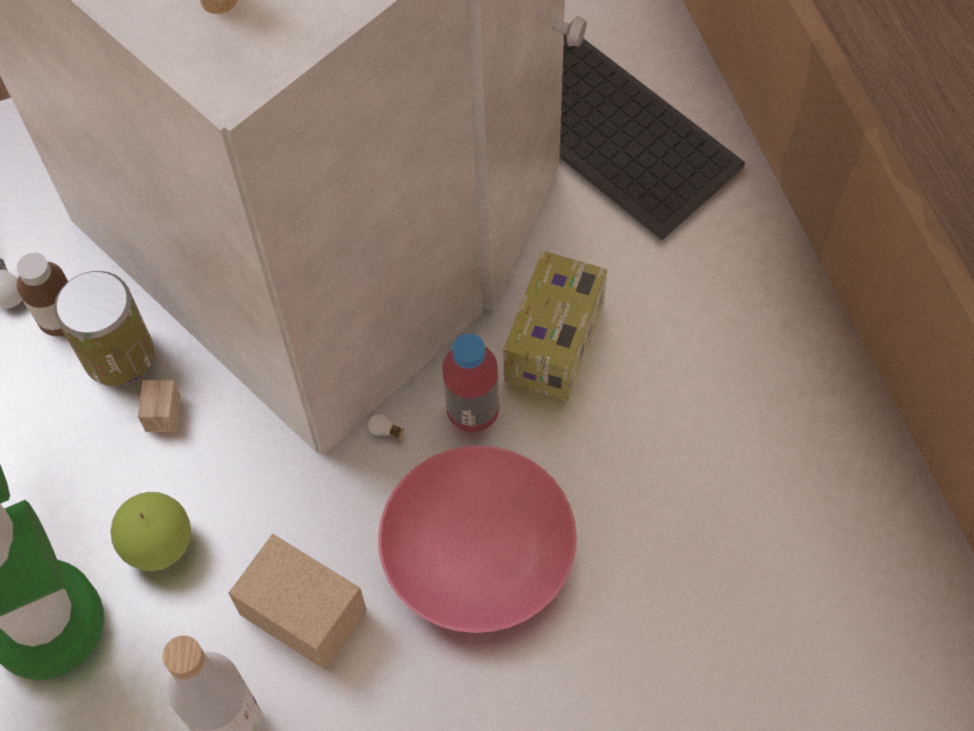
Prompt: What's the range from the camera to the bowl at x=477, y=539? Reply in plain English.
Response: Roughly 145cm.

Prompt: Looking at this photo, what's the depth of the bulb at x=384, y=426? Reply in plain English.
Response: Close to 149cm.

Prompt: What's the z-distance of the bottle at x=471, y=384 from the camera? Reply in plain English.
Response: Maybe 142cm.

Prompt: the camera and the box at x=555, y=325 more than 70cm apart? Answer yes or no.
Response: Yes

